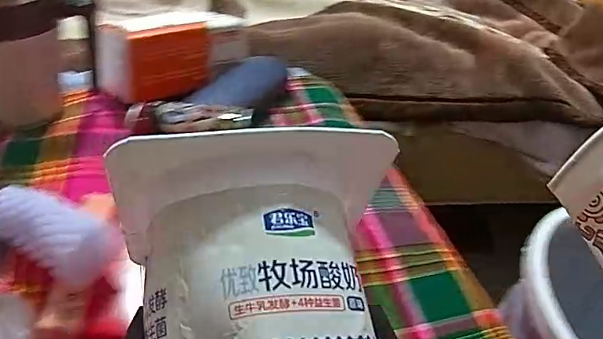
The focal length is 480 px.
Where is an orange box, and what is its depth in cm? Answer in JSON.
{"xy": [170, 54], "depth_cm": 42.7}
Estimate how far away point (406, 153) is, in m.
0.746
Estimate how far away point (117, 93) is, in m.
0.435
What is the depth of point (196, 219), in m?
0.095
